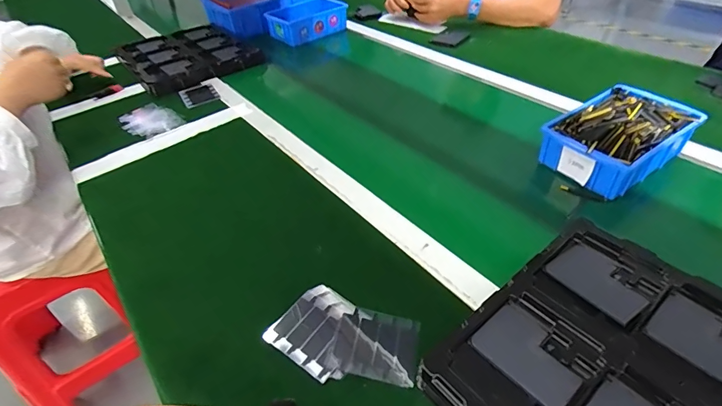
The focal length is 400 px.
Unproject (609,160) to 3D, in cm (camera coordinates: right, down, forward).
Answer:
(32.5, -5.6, 52.2)

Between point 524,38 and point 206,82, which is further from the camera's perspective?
point 524,38

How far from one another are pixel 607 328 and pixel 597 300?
0.105ft

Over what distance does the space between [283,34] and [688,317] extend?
99.5 centimetres

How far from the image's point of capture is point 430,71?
1447mm

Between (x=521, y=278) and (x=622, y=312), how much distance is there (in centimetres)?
9.5

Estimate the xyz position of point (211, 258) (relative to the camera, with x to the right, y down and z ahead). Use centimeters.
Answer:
(-22.2, 8.1, 58.9)

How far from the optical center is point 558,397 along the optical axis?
33.9 cm

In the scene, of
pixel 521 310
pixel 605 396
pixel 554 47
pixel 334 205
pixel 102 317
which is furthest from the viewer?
pixel 102 317

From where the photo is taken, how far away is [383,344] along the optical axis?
41.7 centimetres

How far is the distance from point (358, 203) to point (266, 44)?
29.65 inches

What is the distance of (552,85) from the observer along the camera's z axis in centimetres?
99.2

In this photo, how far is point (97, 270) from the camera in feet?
2.90

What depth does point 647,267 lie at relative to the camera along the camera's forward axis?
428 mm

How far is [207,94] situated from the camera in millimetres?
857

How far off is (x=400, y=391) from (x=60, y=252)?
799 mm

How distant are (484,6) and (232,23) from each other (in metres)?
0.68

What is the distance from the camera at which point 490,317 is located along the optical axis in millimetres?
395

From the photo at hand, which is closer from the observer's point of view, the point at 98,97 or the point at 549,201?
the point at 549,201

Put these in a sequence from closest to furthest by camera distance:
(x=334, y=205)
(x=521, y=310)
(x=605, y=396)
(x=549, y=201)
(x=605, y=396) < (x=521, y=310) < (x=334, y=205) < (x=549, y=201)

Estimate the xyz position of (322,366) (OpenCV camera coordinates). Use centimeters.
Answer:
(-3.9, 16.3, 39.9)

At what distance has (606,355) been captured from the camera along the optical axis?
35.7 centimetres

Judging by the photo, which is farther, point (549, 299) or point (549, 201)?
point (549, 201)
